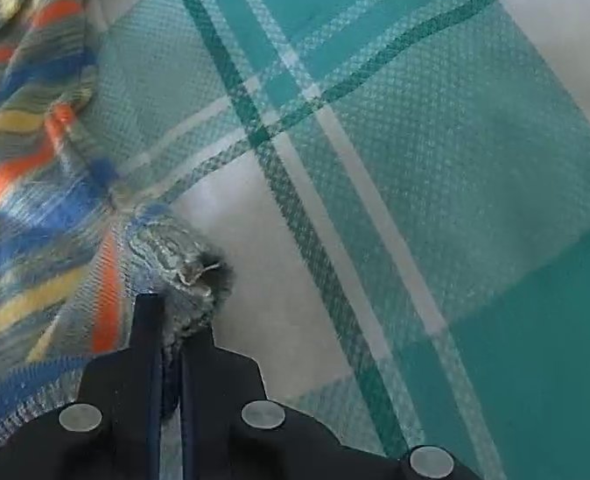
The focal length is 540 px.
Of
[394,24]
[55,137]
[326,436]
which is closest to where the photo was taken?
[326,436]

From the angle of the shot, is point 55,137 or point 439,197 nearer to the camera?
point 439,197

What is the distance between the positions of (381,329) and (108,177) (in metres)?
0.110

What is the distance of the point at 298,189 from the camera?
0.539ft

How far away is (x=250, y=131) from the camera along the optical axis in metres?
0.175

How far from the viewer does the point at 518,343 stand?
136 millimetres

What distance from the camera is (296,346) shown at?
0.504ft

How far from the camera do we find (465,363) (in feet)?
0.456

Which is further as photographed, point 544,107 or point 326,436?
point 544,107

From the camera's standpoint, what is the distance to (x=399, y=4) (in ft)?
0.546

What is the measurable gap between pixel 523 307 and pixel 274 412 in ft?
0.276

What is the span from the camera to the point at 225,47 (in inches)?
7.43

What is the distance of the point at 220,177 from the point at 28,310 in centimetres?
8.6

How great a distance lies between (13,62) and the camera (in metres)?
0.205

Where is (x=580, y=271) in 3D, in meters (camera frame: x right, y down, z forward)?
(0.080, 0.011, 0.134)

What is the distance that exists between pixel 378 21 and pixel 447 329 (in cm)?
10.0

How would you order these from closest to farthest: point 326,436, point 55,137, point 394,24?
point 326,436 → point 394,24 → point 55,137

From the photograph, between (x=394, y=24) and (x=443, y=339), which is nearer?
(x=443, y=339)

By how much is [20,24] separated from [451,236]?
216 mm

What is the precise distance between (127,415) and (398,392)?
8.2 cm

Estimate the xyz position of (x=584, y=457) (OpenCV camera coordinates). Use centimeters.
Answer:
(8.2, 6.0, 12.4)

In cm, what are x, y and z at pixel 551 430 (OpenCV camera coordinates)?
(7.2, 5.2, 12.8)

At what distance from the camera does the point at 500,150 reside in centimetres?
14.7
